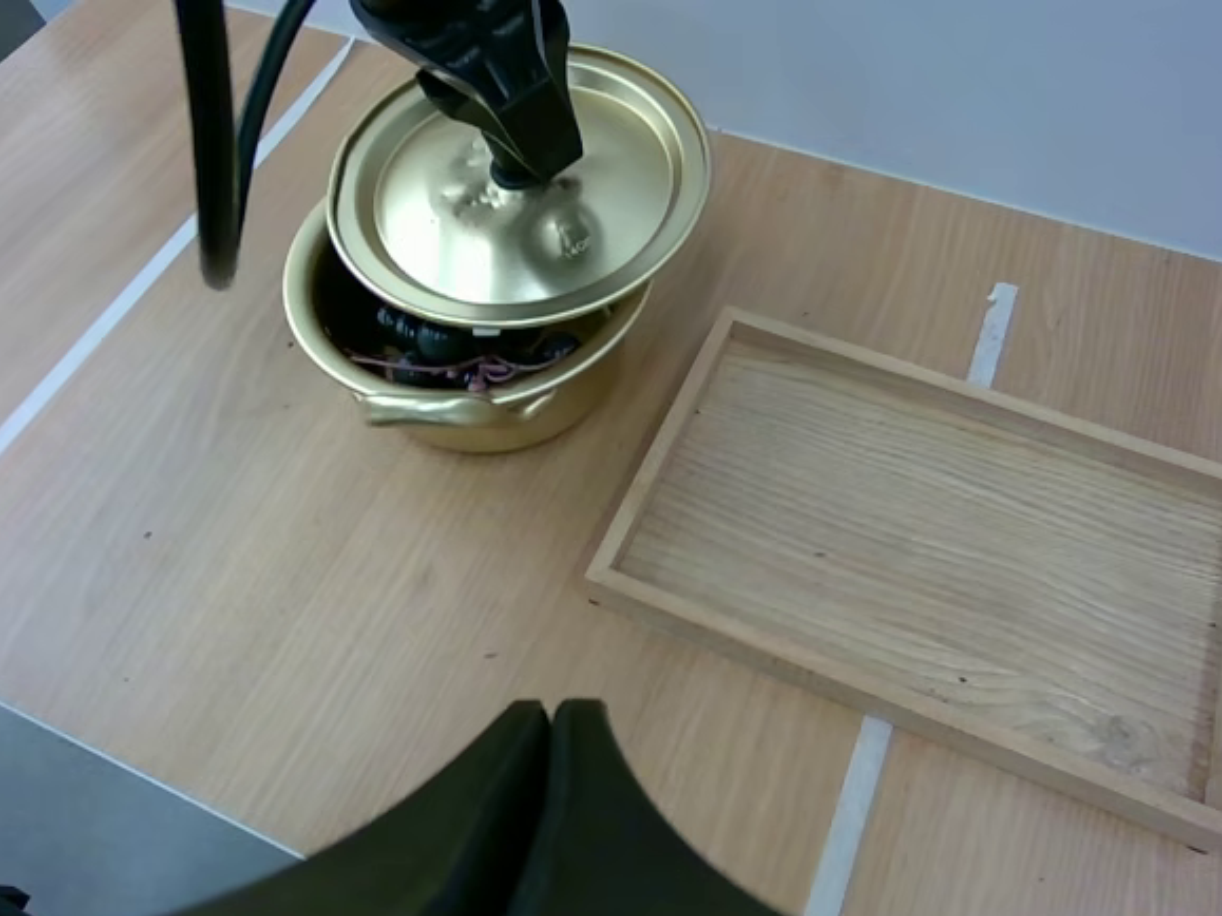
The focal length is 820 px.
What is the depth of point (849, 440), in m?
0.39
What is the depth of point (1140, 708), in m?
0.33
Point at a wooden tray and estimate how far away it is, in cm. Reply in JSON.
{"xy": [1024, 581], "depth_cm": 35.1}
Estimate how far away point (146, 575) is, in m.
0.37
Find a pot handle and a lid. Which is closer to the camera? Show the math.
Pot handle: at (385, 410), depth ≈ 29.7 cm
Lid: at (465, 252), depth ≈ 32.8 cm
Comparison: 29.7 < 32.8
Closer: pot handle
